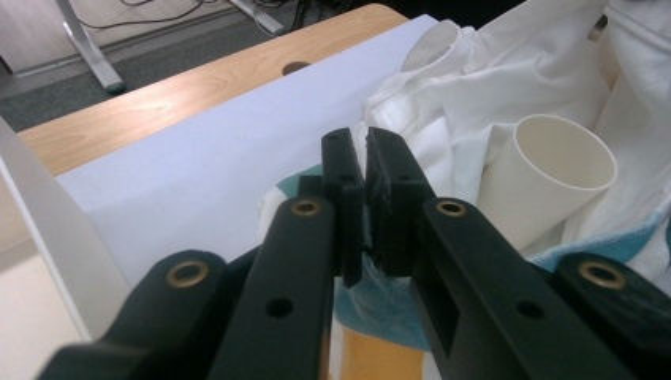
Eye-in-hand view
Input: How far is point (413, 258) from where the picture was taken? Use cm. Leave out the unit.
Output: 9.0
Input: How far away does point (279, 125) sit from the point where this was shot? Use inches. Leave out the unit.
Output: 14.3
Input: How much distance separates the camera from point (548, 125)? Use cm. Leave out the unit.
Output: 23.1
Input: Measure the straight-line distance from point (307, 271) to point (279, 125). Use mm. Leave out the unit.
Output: 318
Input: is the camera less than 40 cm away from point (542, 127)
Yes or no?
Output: yes
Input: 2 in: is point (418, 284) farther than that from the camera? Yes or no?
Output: yes
